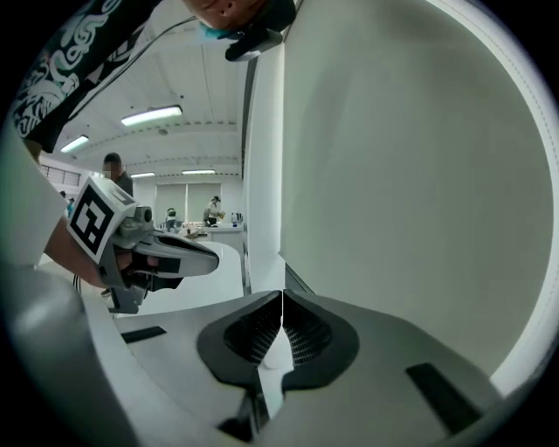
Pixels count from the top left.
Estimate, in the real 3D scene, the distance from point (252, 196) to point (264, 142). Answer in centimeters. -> 35.6 centimeters.
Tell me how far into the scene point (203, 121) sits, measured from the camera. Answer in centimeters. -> 238.1 centimeters.
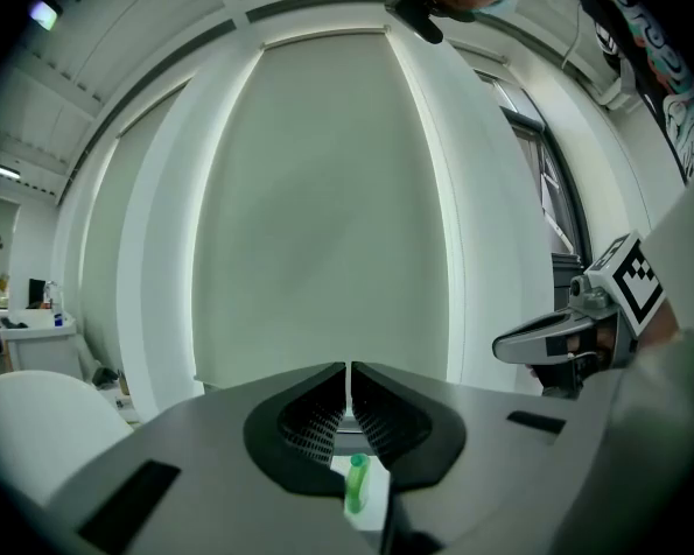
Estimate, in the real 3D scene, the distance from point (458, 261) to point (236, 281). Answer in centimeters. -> 67.6 centimeters.
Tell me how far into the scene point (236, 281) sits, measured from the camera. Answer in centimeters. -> 51.4 centimeters.
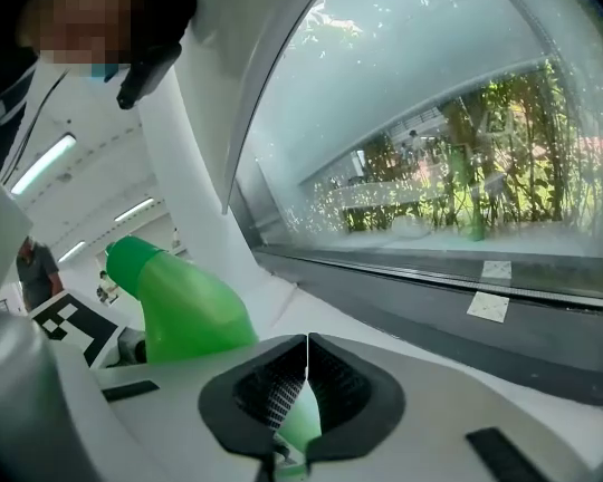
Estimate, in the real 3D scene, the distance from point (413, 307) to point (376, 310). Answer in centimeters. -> 5.5 centimeters.
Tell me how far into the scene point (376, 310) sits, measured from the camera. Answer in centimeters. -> 22.3 centimeters.
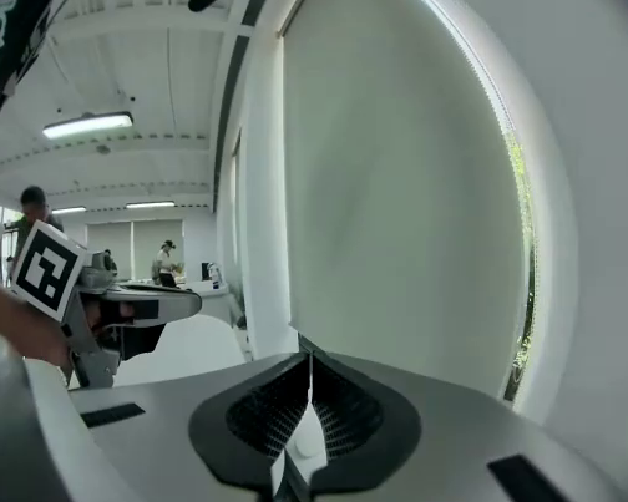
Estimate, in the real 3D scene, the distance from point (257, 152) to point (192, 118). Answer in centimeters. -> 245.6 centimeters.
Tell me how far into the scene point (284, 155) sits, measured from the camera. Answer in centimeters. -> 91.7 centimeters.
